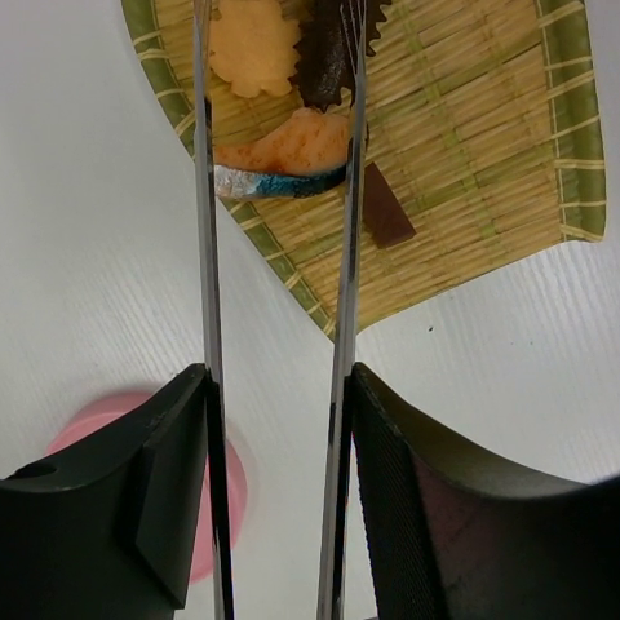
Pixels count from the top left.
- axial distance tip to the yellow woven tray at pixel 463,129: 12.3 centimeters
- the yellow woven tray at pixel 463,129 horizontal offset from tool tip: right by 8.1 centimeters
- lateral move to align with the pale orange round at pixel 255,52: left by 1.0 centimeters
